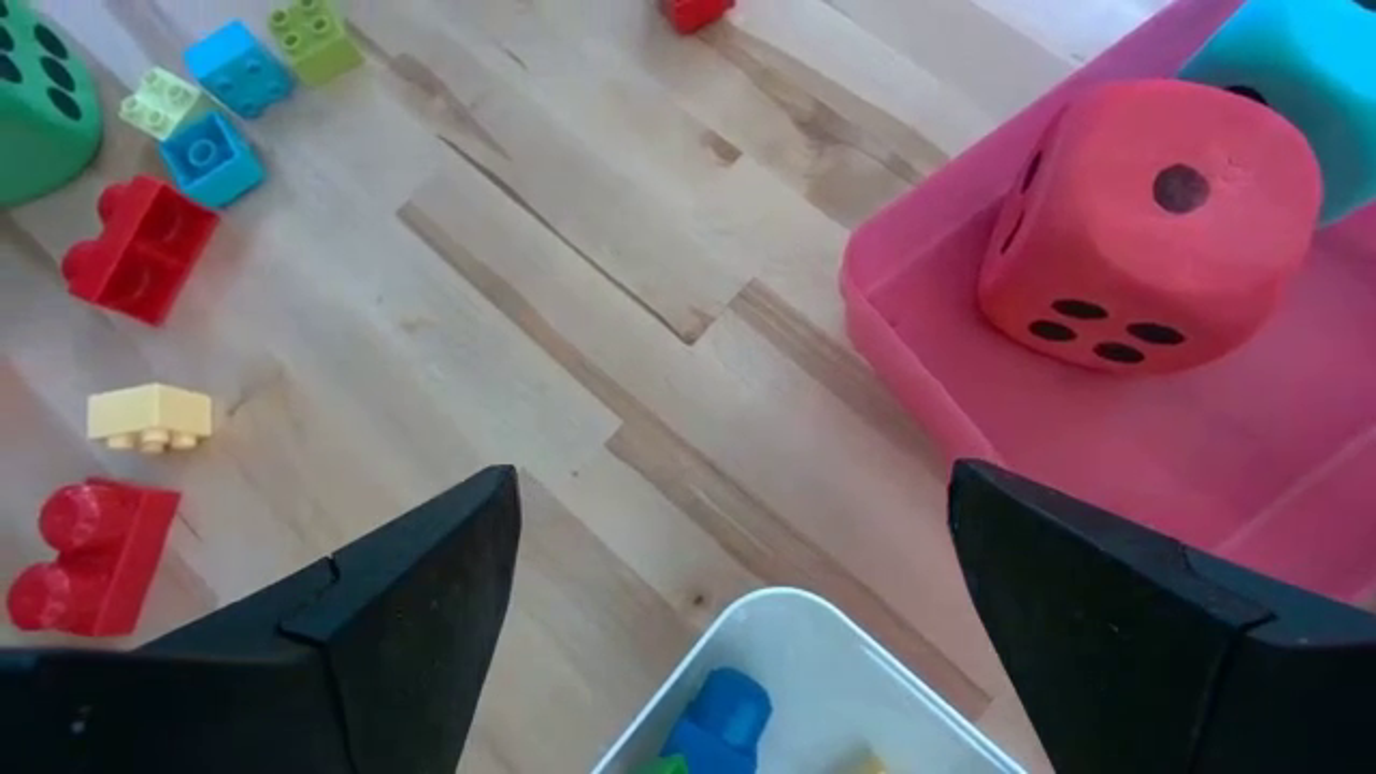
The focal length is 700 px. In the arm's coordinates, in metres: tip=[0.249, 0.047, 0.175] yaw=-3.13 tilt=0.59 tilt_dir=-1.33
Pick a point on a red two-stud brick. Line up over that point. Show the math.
Red two-stud brick: at (125, 269)
Spot straight below the gripper: (778, 525)
Error right in the image ≈ -0.290 m
Error up in the image ≈ 0.110 m
Image right, in the arm's axes = (cos(yaw), sin(yaw)) = (cos(-3.13), sin(-3.13)) = (-1.000, -0.012)
Image up, in the arm's axes = (-sin(yaw), cos(yaw)) = (0.012, -1.000)
Move = error right × image right + error up × image up = -0.290 × (-1.000, -0.012) + 0.110 × (0.012, -1.000) = (0.291, -0.107) m
Target = tip + move = (0.249, 0.047) + (0.291, -0.107) = (0.540, -0.060) m
Length of the move = √(0.291² + (-0.107)²) = 0.310 m
Lined up to begin with (within 0.02 m)? 0.310 ≥ 0.02, so no
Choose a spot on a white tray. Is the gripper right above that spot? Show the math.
White tray: at (856, 708)
Spot straight below the gripper: (778, 525)
Error right in the image ≈ 0.028 m
Error up in the image ≈ -0.069 m
Image right, in the arm's axes = (cos(yaw), sin(yaw)) = (cos(-3.13), sin(-3.13)) = (-1.000, -0.012)
Image up, in the arm's axes = (-sin(yaw), cos(yaw)) = (0.012, -1.000)
Move = error right × image right + error up × image up = 0.028 × (-1.000, -0.012) + (-0.069) × (0.012, -1.000) = (-0.029, 0.069) m
Target = tip + move = (0.249, 0.047) + (-0.029, 0.069) = (0.220, 0.116) m
Length of the move = √((-0.029)² + 0.069²) = 0.075 m
Lined up (within 0.02 m)? 0.075 ≥ 0.02, so no
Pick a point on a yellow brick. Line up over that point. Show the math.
Yellow brick: at (151, 418)
Spot straight below the gripper: (778, 525)
Error right in the image ≈ -0.261 m
Error up in the image ≈ 0.041 m
Image right, in the arm's axes = (cos(yaw), sin(yaw)) = (cos(-3.13), sin(-3.13)) = (-1.000, -0.012)
Image up, in the arm's axes = (-sin(yaw), cos(yaw)) = (0.012, -1.000)
Move = error right × image right + error up × image up = -0.261 × (-1.000, -0.012) + 0.041 × (0.012, -1.000) = (0.261, -0.038) m
Target = tip + move = (0.249, 0.047) + (0.261, -0.038) = (0.510, 0.009) m
Length of the move = √(0.261² + (-0.038)²) = 0.264 m
Lined up to begin with (within 0.02 m)? 0.264 ≥ 0.02, so no
